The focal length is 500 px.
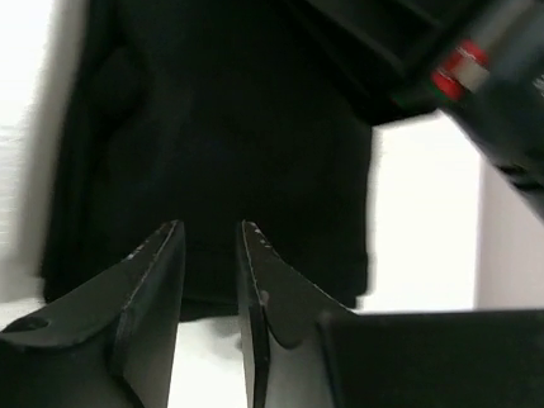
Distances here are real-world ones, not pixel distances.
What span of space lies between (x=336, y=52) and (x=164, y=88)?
0.07m

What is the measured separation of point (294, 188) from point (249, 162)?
0.04 meters

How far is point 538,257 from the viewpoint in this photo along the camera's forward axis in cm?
73.9

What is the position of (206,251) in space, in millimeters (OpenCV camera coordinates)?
(-28, 20, 206)

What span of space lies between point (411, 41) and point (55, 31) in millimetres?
125

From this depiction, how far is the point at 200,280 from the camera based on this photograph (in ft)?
0.67

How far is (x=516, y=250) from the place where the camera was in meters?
0.75

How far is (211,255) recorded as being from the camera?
20.8cm

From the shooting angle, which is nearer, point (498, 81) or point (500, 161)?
point (498, 81)

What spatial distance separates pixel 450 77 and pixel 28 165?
0.14m

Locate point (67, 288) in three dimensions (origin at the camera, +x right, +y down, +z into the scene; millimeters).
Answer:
(-67, 28, 158)

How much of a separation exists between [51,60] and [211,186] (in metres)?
0.08

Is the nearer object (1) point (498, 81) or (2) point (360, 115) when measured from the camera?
(1) point (498, 81)

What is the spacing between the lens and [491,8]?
17.1 cm

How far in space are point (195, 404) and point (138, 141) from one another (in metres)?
0.12

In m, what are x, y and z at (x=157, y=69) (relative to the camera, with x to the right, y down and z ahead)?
(-0.043, -0.051, 0.180)

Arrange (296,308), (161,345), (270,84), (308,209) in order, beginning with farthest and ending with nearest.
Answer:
(308,209)
(270,84)
(161,345)
(296,308)

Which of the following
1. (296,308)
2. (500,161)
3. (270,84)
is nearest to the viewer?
(296,308)

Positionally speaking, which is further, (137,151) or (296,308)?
(137,151)

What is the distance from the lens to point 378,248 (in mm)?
404

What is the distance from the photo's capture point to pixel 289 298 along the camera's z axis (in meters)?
0.09

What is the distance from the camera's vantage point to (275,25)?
0.762ft

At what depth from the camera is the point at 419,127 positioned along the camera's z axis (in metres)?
0.48
